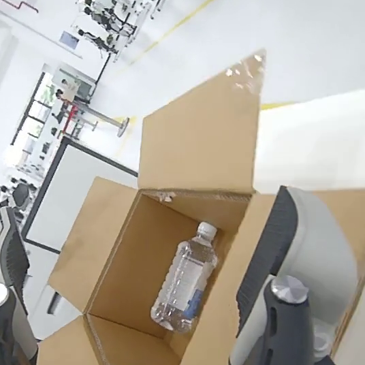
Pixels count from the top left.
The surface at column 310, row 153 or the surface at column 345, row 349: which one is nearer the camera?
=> The surface at column 345, row 349.
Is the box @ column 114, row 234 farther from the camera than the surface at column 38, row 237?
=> No.
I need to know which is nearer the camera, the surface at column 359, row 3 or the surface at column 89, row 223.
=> The surface at column 89, row 223.
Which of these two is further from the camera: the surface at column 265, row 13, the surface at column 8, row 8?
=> The surface at column 8, row 8.
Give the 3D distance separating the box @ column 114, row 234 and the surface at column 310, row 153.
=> 307 millimeters.
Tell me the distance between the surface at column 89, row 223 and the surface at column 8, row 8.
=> 6305 millimeters.
